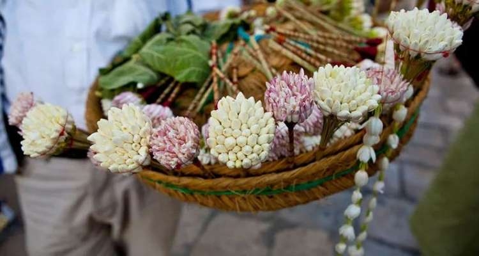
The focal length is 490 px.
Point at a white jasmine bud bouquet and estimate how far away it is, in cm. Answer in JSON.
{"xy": [343, 96], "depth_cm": 46.3}
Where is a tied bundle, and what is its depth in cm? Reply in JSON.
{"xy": [45, 127], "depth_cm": 53.1}
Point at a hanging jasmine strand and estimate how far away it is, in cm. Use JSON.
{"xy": [382, 169], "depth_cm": 60.3}
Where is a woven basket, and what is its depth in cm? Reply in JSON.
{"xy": [272, 174], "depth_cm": 55.2}
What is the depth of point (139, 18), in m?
0.829
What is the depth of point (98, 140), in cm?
49.5
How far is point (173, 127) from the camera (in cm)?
48.8
